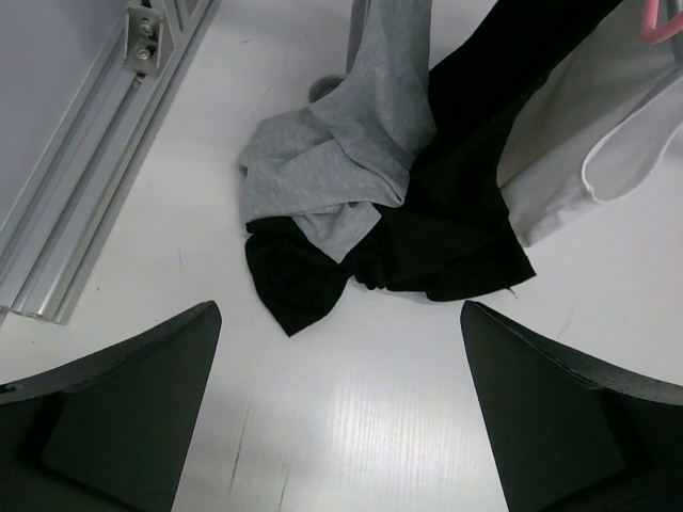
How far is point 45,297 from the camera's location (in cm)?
32.2

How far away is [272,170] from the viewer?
14.75 inches

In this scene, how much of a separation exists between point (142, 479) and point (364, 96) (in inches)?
11.50

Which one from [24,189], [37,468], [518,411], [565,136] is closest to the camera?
[37,468]

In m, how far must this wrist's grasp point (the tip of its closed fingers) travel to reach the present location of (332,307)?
0.229

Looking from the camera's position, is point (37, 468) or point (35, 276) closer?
point (37, 468)

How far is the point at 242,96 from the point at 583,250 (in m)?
0.407

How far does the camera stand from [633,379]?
8.1cm

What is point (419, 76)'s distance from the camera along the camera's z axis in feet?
1.218

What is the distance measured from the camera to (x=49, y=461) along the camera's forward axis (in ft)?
0.215

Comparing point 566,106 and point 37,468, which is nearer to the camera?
point 37,468

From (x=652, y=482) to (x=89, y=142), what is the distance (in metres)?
0.434

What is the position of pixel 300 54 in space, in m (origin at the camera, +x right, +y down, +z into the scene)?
(-0.051, -0.242, 0.486)

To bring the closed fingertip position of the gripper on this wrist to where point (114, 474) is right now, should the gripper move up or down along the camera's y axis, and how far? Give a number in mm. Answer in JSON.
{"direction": "down", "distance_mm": 26}

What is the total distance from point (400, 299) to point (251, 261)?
144 mm

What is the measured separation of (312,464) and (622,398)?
0.314 m

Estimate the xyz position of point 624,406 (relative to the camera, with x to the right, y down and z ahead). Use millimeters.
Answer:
(43, 22, 64)

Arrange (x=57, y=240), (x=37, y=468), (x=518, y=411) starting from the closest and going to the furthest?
1. (x=37, y=468)
2. (x=518, y=411)
3. (x=57, y=240)

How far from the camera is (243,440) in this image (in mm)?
336

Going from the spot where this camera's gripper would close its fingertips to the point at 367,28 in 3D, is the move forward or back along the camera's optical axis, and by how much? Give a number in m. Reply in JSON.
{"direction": "forward", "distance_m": 0.114}

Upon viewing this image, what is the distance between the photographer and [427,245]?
37.4cm

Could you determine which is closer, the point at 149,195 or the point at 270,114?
the point at 149,195

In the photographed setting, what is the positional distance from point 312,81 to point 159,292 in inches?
11.23

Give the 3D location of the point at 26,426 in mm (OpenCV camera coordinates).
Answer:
(-47, 24, 61)

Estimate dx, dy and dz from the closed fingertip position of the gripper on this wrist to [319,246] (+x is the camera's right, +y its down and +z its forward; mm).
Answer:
(-19, -31, 209)

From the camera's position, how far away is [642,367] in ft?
1.365

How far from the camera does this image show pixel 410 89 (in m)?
0.358
